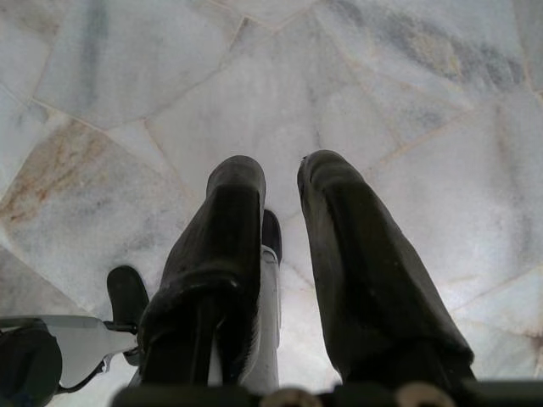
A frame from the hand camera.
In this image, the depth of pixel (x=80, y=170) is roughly 68.0 centimeters.
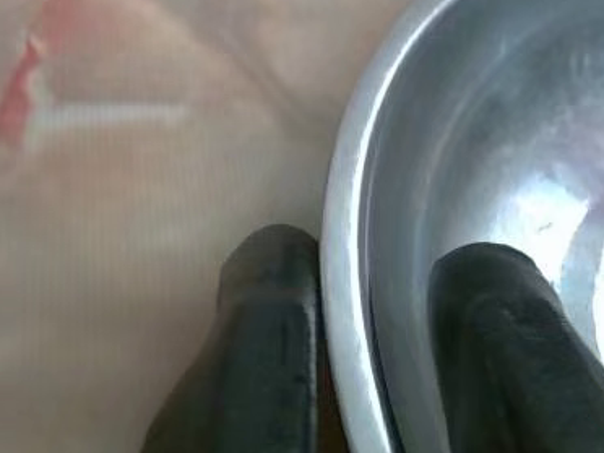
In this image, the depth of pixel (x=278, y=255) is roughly 9.4 centimeters.
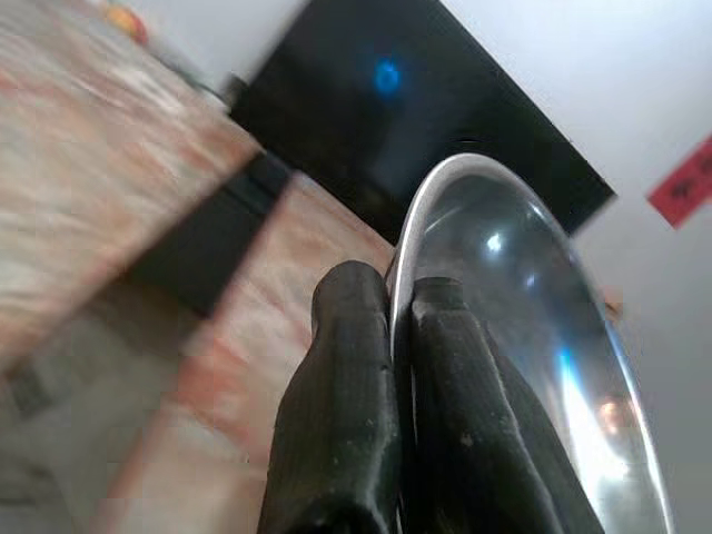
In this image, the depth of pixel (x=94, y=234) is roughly 31.2 centimeters.
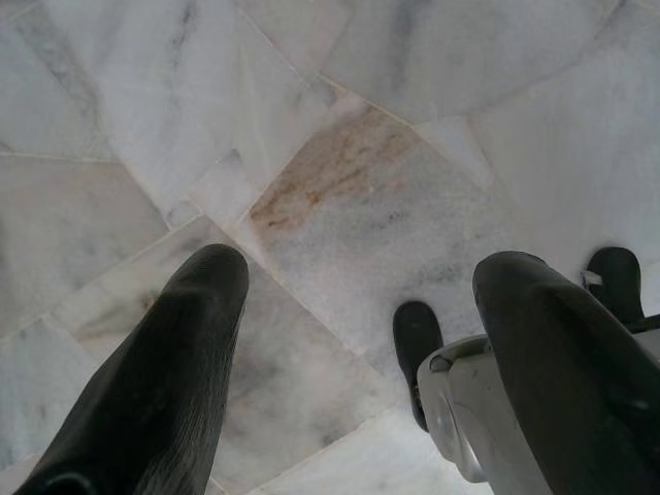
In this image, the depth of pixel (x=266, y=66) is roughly 65.3 centimeters.
